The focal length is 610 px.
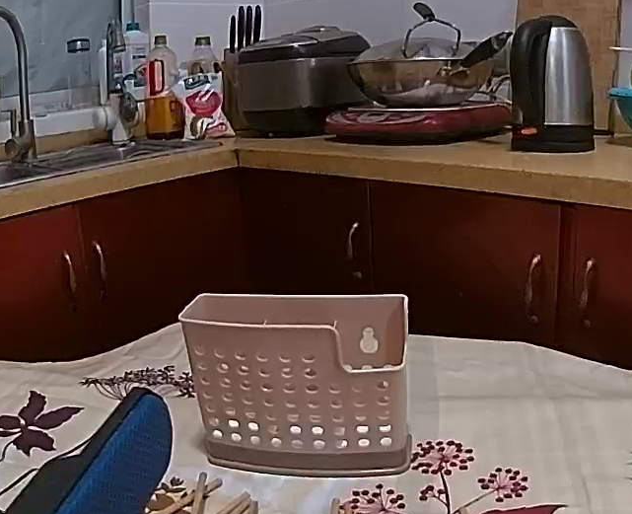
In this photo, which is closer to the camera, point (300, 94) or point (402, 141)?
point (402, 141)

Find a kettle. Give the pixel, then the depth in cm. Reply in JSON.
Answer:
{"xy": [557, 86], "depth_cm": 90.5}

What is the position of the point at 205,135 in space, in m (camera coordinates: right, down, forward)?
(-0.275, -0.291, 1.455)

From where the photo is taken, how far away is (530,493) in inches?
17.71

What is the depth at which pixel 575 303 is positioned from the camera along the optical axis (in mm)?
808

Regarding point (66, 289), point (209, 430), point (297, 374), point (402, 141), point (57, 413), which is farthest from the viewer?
point (402, 141)

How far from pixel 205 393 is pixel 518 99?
2.353ft

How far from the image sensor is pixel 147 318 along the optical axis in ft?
3.826

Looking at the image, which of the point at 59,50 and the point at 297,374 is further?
the point at 59,50

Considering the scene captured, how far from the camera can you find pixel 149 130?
61.41 inches

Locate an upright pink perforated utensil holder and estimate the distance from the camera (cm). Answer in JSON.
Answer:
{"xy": [299, 382], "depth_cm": 48.5}

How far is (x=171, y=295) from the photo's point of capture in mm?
1206

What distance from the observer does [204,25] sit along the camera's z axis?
1784 mm

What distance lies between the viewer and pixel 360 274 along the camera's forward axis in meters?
1.098

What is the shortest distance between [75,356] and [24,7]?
1100mm

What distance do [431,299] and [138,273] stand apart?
558 mm

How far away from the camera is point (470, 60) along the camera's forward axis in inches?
40.50

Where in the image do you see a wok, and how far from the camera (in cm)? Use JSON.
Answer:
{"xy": [424, 76], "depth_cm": 114.7}

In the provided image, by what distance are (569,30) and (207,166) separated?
73.9cm

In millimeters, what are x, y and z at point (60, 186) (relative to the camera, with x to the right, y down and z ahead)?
(-451, -114, 994)
